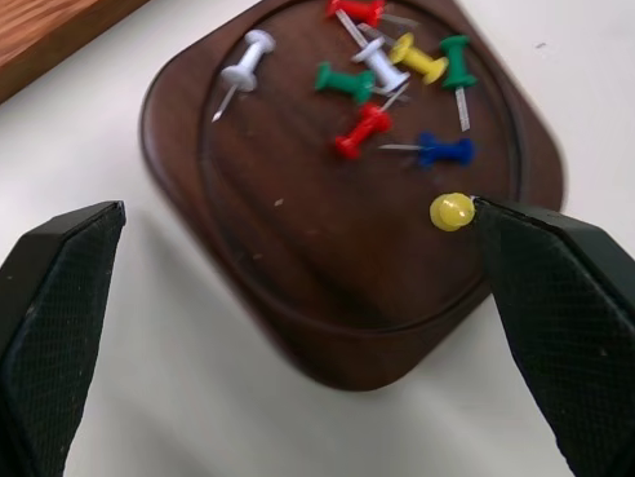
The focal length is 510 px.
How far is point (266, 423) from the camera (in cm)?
11.3
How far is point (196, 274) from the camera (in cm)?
11.6
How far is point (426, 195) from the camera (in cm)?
12.5
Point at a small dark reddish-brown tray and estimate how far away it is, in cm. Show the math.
Location: (226, 234)
Edge pixels: (246, 10), (467, 313)
Apparent size = √((467 − 246)² + (313 − 10)²) = 375 px
True size ≈ 8.9 cm
Distance from the camera = focal length × true size ÷ apparent size = 510 × 8.9 ÷ 375 = 12.1 cm
